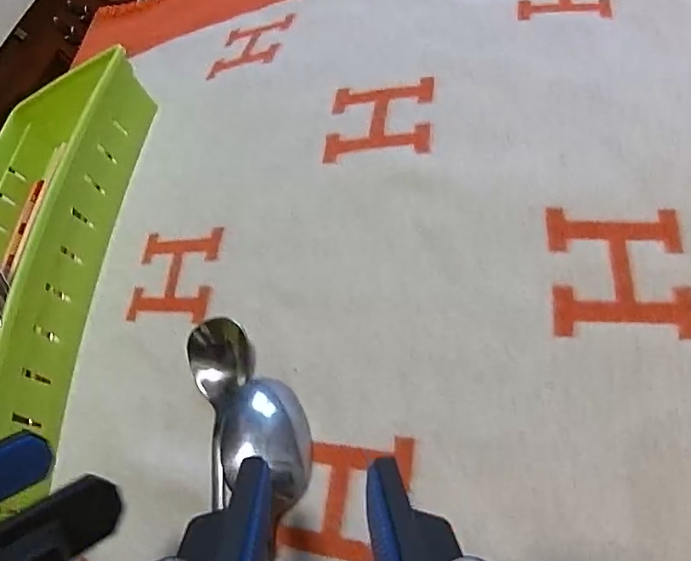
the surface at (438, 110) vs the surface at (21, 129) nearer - The surface at (438, 110)
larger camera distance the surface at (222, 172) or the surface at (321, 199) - The surface at (222, 172)
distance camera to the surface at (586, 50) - 18.9 centimeters
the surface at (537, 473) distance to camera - 13.0 centimeters
